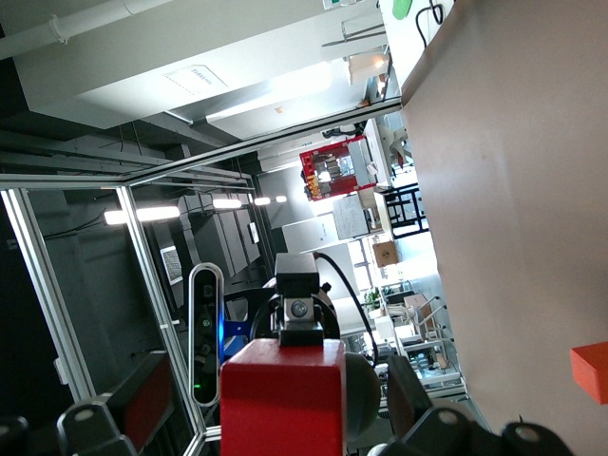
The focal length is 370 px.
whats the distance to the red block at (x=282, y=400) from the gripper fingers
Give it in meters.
0.019 meters
